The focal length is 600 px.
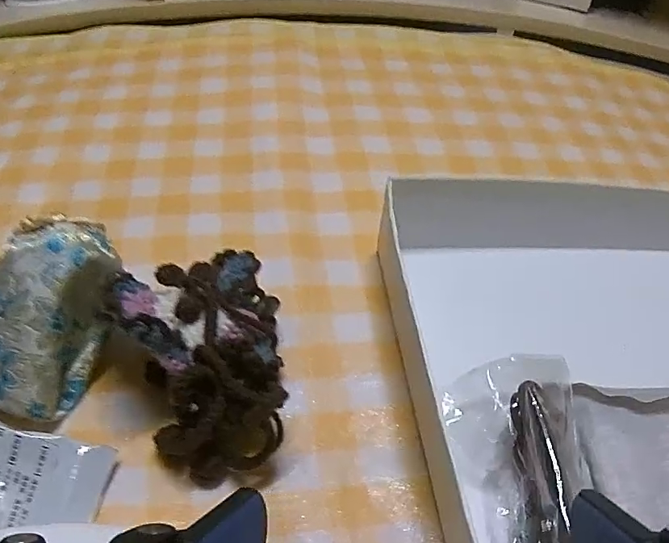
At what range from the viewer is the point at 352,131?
0.431 m

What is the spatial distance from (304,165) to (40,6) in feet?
1.297

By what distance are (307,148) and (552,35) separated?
36.7 cm

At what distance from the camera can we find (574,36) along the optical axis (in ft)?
1.997

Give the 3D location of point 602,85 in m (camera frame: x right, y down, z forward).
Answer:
(0.258, -0.194, 0.540)

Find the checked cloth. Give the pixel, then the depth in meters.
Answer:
(275, 126), 0.427 meters

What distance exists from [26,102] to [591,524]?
485mm

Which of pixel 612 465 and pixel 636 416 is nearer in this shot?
pixel 612 465

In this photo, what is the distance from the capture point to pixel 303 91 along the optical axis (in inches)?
18.13

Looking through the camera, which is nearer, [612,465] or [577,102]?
[612,465]

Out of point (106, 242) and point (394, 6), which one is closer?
point (106, 242)

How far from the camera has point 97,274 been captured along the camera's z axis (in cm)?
26.5

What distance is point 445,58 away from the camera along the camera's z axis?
0.528m

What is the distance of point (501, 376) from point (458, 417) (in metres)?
0.027

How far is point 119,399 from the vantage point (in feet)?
0.894

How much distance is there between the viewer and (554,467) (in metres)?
0.233

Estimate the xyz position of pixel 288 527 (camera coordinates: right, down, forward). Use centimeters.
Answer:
(-2.1, 10.6, 23.6)

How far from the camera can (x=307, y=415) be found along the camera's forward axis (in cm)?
27.6

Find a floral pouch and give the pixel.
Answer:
(33, 327)
